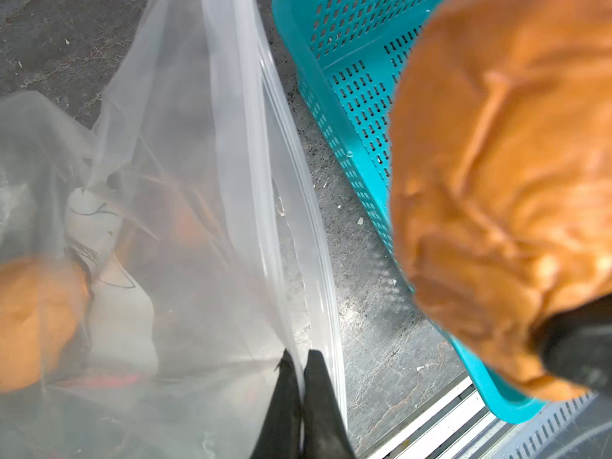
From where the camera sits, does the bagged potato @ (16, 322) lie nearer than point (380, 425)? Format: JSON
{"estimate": true}
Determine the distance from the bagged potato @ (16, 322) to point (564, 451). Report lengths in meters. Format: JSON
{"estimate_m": 0.582}
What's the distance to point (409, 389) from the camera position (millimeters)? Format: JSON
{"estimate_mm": 329}
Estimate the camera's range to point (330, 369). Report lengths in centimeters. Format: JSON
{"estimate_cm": 29.8}
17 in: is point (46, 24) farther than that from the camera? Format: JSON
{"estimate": false}
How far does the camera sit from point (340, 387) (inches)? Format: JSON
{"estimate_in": 11.8}
